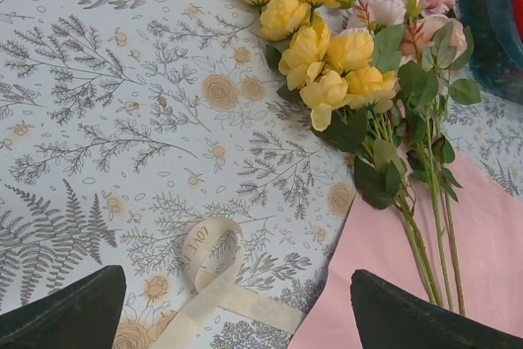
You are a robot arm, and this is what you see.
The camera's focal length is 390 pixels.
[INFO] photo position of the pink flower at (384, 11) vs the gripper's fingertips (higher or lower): higher
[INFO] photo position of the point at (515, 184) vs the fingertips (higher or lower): higher
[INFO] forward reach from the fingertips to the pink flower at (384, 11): 412 mm
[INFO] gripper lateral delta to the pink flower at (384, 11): 171 mm to the right
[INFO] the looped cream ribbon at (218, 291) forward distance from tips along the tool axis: 102 mm
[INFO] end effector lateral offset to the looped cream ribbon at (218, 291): 19 mm to the left
